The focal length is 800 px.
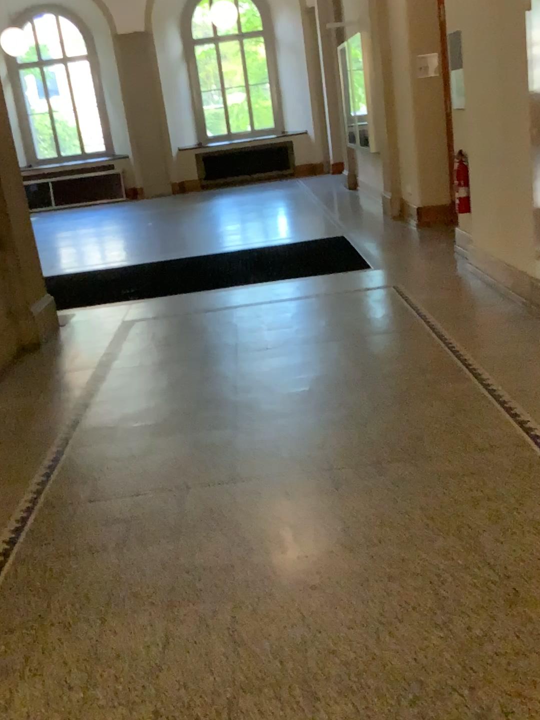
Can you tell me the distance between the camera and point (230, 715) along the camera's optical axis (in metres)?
2.03

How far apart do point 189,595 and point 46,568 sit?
0.58 meters

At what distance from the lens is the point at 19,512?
3239 mm

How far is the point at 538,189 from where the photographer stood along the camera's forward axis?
4.42m

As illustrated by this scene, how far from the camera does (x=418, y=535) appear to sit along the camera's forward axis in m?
2.71

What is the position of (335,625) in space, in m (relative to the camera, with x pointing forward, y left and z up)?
(2.32, -0.19, -0.76)

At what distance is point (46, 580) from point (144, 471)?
0.81 metres

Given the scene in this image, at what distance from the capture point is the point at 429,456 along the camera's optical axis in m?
3.27

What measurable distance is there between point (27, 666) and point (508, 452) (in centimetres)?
193

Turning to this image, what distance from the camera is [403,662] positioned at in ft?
7.00

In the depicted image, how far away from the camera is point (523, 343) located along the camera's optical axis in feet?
14.4

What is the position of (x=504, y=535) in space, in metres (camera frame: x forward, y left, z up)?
(2.64, -0.76, -0.57)

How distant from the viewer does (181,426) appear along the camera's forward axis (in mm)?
3909

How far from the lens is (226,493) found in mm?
3180

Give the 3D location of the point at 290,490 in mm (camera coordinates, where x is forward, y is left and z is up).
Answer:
(3145, -80, -505)
